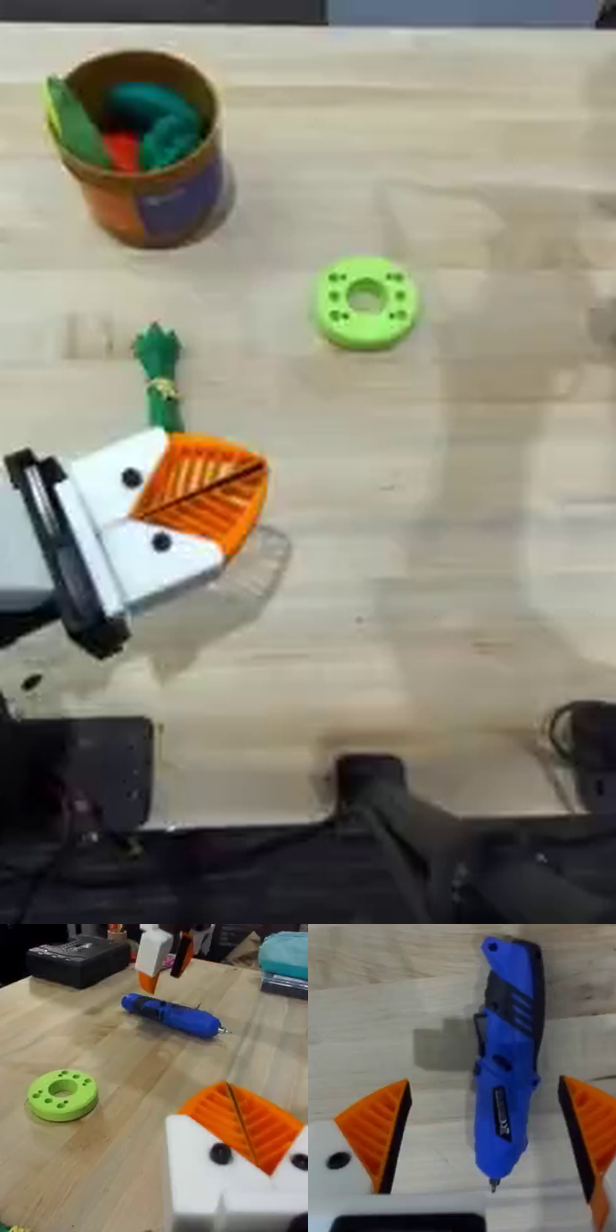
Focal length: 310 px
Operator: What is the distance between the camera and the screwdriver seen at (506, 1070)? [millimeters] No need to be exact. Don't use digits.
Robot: two hundred forty-six millimetres
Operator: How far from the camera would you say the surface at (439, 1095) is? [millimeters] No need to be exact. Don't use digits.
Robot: three hundred two millimetres
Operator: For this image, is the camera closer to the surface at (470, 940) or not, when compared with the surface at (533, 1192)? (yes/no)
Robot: yes
